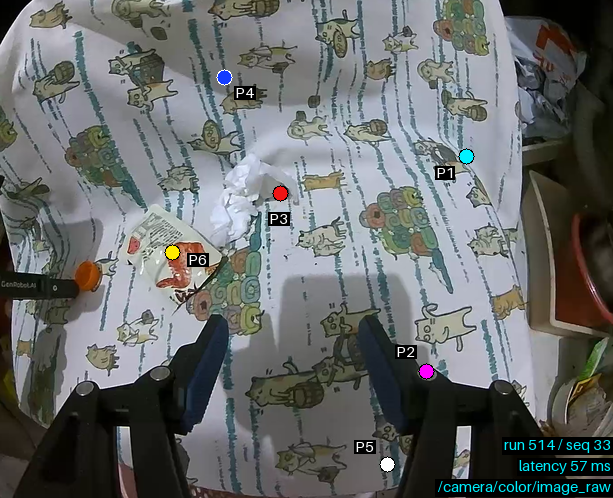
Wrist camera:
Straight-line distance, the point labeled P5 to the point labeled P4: 32cm.
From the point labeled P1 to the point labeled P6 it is 33cm.
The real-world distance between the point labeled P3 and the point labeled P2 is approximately 22cm.
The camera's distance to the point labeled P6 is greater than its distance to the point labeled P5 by 8cm.
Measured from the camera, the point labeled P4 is 19cm away.
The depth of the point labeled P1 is 27cm.
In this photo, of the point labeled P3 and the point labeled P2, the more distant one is the point labeled P3.
